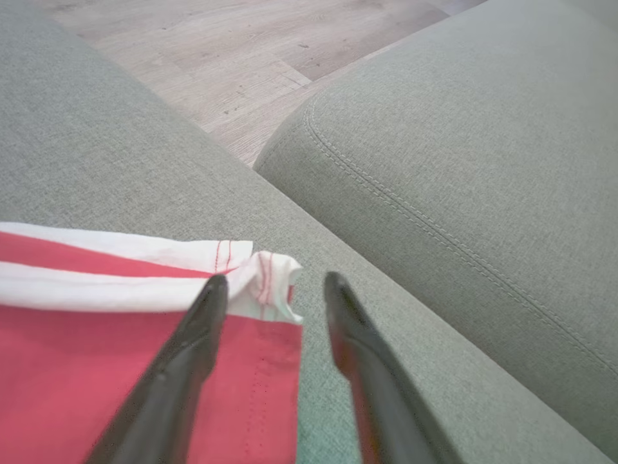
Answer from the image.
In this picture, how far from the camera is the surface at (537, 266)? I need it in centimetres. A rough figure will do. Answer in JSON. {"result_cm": 28}
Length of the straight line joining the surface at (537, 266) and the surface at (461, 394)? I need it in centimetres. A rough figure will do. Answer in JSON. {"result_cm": 17}
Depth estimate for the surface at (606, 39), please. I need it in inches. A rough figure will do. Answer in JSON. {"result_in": 31}
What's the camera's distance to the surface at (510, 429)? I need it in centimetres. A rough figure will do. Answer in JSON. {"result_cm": 16}
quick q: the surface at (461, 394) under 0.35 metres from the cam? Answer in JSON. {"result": true}
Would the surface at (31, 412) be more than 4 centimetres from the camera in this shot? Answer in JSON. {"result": true}
